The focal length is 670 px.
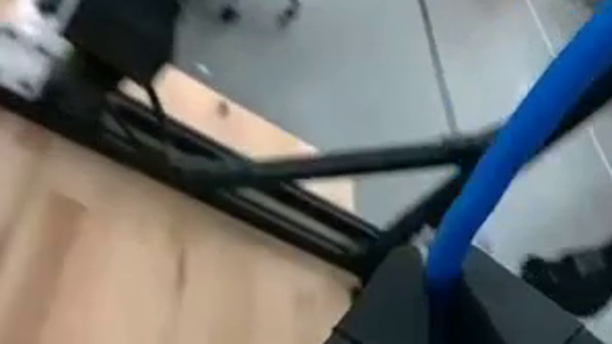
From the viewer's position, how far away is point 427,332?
74mm

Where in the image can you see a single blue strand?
(444, 268)

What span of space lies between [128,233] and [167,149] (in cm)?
10.1

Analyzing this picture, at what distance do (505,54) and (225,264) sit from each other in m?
4.206

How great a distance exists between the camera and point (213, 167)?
2.188ft

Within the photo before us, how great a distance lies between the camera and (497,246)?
2.789 meters

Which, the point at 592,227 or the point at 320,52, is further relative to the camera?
the point at 592,227

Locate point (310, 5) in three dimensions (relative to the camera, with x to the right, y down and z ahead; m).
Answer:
(0.023, -0.754, 3.015)

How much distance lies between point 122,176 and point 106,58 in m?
0.118

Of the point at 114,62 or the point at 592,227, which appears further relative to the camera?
the point at 592,227

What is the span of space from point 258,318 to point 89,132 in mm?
231

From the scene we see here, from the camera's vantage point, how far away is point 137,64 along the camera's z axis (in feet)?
1.886

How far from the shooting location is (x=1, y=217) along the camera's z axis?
53.7 centimetres

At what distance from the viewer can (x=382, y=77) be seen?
3.042 meters

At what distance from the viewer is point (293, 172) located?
663mm

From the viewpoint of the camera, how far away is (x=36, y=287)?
0.520 metres

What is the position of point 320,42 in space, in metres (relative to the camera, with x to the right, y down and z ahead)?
(0.066, -0.557, 2.865)

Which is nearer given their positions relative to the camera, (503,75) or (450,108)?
(450,108)
